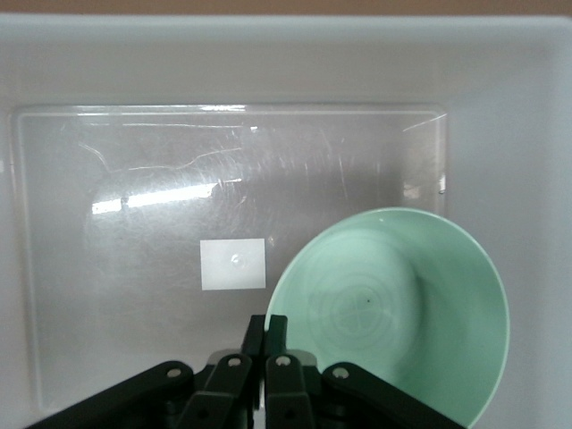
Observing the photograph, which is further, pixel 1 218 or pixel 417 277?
pixel 1 218

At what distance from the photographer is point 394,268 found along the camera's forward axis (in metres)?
0.200

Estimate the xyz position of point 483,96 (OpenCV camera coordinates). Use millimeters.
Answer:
(117, -73, 206)

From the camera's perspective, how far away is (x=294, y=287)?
0.195 m

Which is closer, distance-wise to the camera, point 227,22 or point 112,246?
point 227,22

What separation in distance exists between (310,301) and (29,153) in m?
0.210

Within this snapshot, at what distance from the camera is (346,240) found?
0.198 metres

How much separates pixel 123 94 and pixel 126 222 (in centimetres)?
8.4

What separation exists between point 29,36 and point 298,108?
149mm

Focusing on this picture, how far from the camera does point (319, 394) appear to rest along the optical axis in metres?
0.108

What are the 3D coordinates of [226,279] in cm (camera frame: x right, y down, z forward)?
(-4.4, 4.3, 24.4)

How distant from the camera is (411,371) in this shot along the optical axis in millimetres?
195

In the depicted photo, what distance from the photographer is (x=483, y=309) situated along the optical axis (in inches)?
6.58

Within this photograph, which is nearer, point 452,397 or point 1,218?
point 452,397

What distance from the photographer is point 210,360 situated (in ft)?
0.413

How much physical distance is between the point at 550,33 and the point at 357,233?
12.5 cm

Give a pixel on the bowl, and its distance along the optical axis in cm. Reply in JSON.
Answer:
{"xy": [392, 305], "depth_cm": 20.3}

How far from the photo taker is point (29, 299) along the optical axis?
0.775ft
